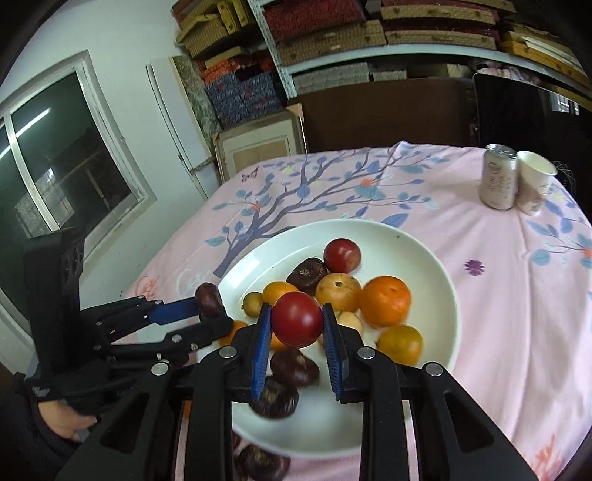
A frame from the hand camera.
Prompt: Pretend the robot grabs the red cherry tomato at (296,316) and brings it to the yellow fruit at (402,343). Does the gripper carry it left or right in the frame?
Response: right

Prompt: What is the camera-frame offset (left/right, up/down, forward/back) of the smooth white plate at (323,428) relative to the red cherry tomato at (296,316)? Report lengths in inches. A rough figure will do.
Response: 1 inch right, 4 inches down and 1 inch forward

Prompt: Does the red cherry tomato at (296,316) span more than 2.1 inches in width? True or false?
Response: false

Prompt: For the yellow fruit at (402,343) to reach the smooth white plate at (323,428), which vertical direction in the image does it need to move?
Response: down

